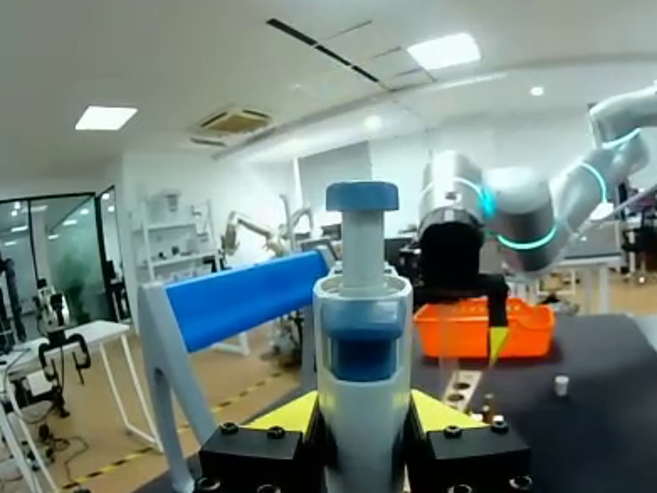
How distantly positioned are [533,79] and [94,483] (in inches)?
205.07

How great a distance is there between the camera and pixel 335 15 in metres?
2.282

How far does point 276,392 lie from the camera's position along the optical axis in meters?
2.323

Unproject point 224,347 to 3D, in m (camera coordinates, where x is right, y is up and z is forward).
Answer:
(-1.071, -1.010, 3.425)

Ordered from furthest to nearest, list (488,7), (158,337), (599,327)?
(488,7) > (599,327) > (158,337)

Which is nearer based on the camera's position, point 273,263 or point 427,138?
point 273,263

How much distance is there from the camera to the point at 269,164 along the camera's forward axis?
6.479 meters

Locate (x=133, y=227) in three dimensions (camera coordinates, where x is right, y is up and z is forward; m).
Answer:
(-2.699, 0.275, 4.411)

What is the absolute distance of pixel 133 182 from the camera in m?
4.460

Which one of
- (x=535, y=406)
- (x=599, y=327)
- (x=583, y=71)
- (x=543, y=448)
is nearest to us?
(x=543, y=448)

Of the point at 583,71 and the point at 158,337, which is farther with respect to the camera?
the point at 583,71

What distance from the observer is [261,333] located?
393.4cm

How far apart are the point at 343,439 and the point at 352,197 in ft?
0.205

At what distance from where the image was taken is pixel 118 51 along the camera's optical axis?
6.846ft

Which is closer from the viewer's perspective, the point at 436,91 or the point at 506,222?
the point at 506,222

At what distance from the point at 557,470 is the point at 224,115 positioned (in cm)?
443.4

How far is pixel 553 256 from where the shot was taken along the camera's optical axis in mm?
504

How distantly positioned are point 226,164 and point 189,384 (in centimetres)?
586.7

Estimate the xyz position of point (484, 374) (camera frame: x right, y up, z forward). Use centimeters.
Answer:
(28.1, -23.2, 57.5)

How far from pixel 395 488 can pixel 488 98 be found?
488.3 centimetres

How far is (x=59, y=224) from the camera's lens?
4.577 meters

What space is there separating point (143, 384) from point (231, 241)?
4.962 feet

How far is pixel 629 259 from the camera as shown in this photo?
11.615ft
